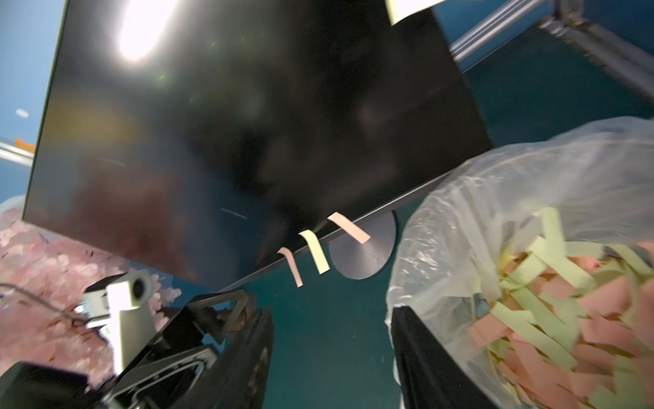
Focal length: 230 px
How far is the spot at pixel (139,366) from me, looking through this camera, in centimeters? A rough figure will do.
21 centimeters
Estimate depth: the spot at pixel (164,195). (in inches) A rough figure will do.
12 inches
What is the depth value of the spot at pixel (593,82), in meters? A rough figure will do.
0.38 meters
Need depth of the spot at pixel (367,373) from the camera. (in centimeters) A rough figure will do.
45 centimeters
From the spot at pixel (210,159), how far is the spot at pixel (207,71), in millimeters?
100 millimeters
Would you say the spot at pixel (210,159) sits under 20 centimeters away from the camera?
No
